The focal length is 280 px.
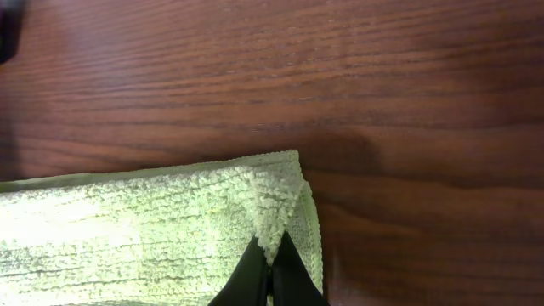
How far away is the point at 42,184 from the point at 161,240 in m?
0.122

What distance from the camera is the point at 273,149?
0.485 ft

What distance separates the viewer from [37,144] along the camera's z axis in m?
0.217

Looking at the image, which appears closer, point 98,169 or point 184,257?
point 184,257

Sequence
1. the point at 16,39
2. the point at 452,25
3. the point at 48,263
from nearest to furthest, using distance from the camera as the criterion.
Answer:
the point at 452,25 < the point at 48,263 < the point at 16,39

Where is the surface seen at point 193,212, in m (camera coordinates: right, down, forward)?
(-0.039, 0.031, 0.140)

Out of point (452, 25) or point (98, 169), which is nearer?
point (452, 25)

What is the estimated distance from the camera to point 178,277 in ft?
0.463

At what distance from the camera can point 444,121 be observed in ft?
0.404

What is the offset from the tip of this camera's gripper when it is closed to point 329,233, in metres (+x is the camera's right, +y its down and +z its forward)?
(0.028, 0.003, 0.033)

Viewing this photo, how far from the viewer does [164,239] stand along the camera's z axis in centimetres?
14.6

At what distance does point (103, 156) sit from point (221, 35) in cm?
11.6

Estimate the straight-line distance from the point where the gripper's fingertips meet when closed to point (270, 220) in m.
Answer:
0.011

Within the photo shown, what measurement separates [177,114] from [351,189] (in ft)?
0.382

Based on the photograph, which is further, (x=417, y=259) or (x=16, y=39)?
(x=16, y=39)

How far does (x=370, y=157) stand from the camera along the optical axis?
0.426 ft

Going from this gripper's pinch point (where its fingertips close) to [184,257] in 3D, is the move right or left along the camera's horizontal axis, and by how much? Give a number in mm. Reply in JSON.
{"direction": "left", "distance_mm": 43}

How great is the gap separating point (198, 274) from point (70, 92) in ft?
0.611

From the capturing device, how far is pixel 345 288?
119 millimetres

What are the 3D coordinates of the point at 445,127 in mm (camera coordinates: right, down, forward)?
(79, -11, 123)

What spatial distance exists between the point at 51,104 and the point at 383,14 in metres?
0.256

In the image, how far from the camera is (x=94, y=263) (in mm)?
159

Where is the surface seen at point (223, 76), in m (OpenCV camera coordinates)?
(-0.029, -0.047, 0.172)

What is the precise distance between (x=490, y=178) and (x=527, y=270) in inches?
1.38

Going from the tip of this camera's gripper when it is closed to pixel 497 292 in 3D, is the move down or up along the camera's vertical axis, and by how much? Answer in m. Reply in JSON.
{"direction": "down", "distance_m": 0.018}

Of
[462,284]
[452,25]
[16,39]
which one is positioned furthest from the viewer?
[16,39]

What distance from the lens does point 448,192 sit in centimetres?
11.6
